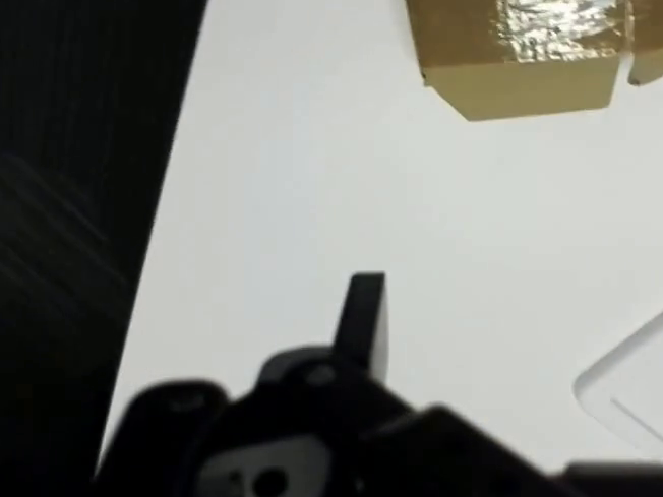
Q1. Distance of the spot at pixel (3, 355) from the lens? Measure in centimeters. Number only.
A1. 177.7

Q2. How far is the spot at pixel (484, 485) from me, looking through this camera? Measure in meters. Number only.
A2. 0.084

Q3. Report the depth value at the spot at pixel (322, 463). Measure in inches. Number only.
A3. 4.5

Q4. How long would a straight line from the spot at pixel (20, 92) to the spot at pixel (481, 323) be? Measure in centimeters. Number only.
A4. 109.9

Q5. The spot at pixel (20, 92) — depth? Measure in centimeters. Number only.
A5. 139.3

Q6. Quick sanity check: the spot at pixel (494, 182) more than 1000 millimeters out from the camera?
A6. no

